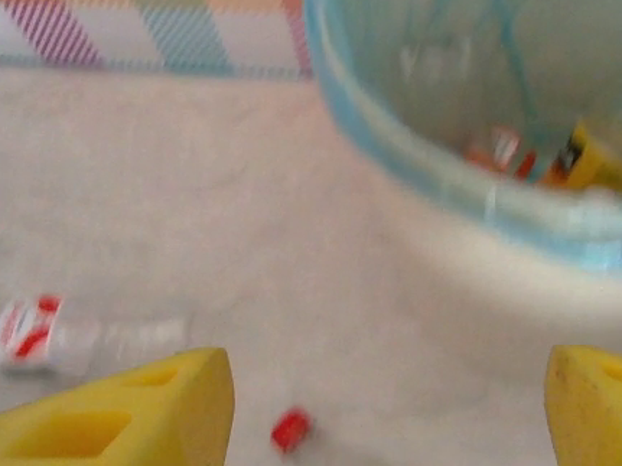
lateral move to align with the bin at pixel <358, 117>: Left: 1.0 centimeters.
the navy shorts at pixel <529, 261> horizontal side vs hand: Not found.
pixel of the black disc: No black disc in view.
